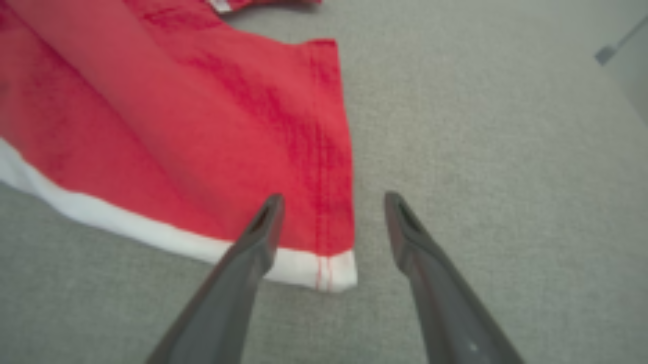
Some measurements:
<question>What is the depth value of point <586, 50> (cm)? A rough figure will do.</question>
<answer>28 centimeters</answer>
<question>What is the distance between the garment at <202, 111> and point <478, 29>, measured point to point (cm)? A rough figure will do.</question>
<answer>28 centimeters</answer>
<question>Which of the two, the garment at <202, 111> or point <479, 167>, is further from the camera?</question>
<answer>point <479, 167></answer>
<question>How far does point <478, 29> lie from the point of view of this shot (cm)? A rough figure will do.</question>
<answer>25 centimeters</answer>
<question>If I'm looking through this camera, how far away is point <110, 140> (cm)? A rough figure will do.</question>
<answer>13 centimeters</answer>
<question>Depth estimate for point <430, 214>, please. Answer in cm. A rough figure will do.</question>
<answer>14 centimeters</answer>
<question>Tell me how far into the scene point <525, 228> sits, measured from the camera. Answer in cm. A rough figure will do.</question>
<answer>14 centimeters</answer>
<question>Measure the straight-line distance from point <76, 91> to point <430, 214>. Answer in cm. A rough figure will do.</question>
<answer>21 centimeters</answer>
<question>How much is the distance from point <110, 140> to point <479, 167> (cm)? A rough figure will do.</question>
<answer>21 centimeters</answer>
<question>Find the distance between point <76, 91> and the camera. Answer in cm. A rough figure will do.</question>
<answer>14 centimeters</answer>
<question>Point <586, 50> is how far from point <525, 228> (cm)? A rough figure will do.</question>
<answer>30 centimeters</answer>
